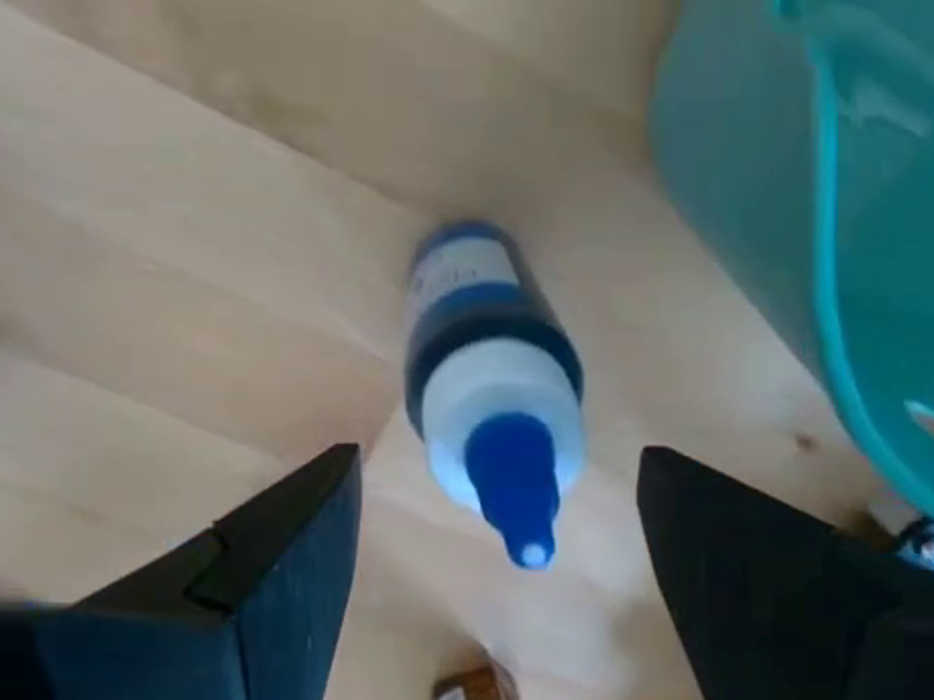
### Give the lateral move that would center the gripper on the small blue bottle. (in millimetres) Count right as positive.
-2

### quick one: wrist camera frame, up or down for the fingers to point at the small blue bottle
up

